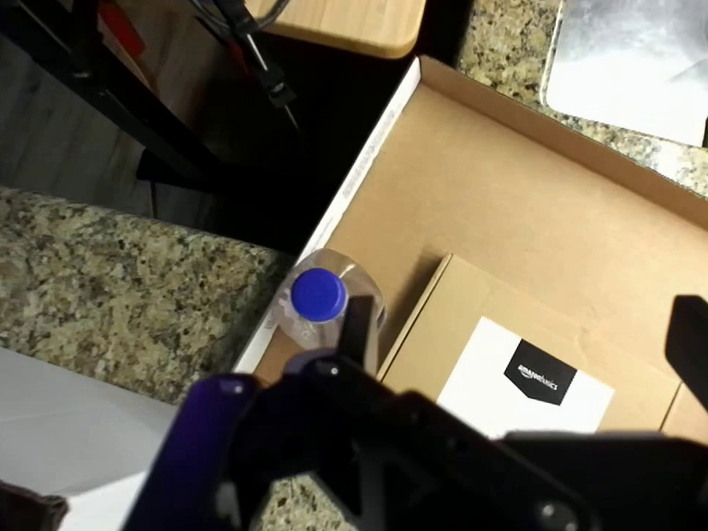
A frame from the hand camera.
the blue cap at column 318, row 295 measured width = 31 mm.
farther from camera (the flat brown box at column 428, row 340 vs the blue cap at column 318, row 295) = The flat brown box.
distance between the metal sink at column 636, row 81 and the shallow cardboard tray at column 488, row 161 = 174 mm.
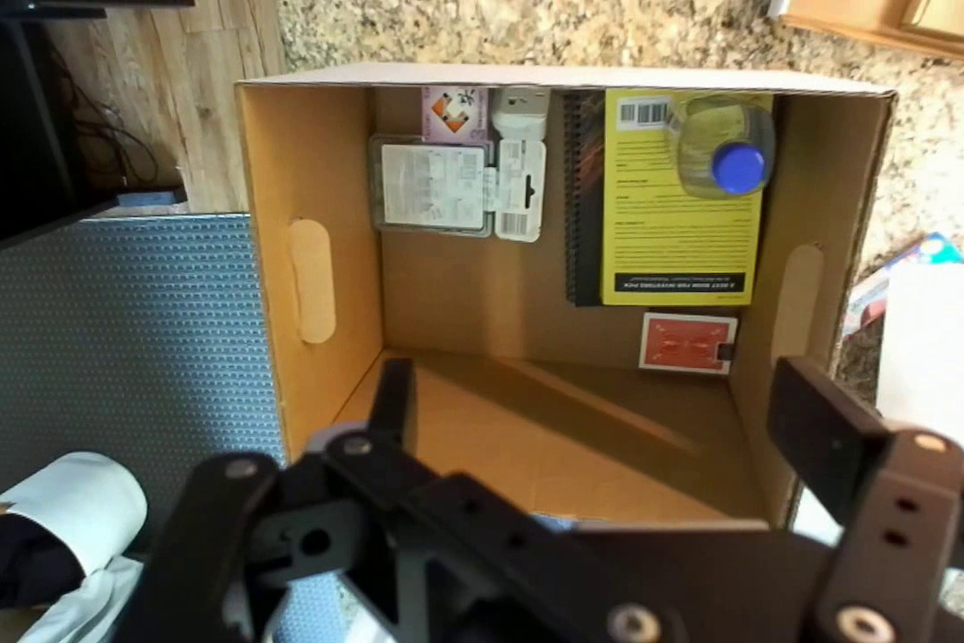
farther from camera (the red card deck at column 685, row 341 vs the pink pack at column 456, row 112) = The red card deck.
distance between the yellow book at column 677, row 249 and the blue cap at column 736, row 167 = 213 mm.
